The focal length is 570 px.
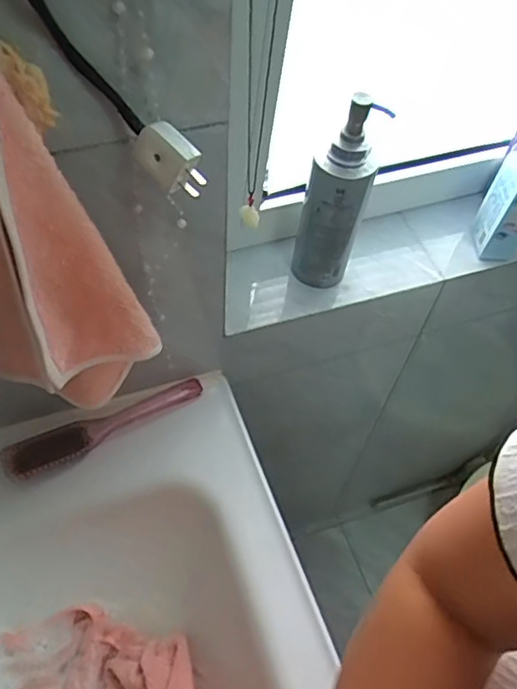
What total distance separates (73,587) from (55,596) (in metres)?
0.021

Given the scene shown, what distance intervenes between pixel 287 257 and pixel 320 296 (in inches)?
3.43

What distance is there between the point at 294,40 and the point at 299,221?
0.724 ft

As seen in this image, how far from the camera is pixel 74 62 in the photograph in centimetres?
34.7

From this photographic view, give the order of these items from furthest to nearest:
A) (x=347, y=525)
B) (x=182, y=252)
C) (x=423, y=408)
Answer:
(x=347, y=525) → (x=423, y=408) → (x=182, y=252)

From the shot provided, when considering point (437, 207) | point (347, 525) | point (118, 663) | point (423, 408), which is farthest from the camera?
point (347, 525)

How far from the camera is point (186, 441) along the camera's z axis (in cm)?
66.0

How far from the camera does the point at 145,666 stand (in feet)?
1.999

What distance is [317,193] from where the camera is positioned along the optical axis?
1.950 feet

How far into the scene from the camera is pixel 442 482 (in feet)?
4.950

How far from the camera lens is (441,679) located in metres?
0.355

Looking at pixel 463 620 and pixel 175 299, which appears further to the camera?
pixel 175 299

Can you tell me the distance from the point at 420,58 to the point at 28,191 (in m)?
0.400

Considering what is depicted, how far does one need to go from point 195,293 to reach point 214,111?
21.8 cm

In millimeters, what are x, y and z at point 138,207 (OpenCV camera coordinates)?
(-96, -110, 449)

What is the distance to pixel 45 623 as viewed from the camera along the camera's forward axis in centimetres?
65.3

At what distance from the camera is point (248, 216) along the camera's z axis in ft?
1.819

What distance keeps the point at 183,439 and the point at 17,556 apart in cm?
23.0

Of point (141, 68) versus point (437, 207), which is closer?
point (141, 68)

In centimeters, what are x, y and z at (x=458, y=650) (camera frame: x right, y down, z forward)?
(11.7, 17.9, 35.9)

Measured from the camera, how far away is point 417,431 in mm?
1234

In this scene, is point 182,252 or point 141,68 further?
point 182,252

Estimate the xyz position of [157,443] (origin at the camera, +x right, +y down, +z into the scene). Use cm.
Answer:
(-11.5, 11.1, 65.0)
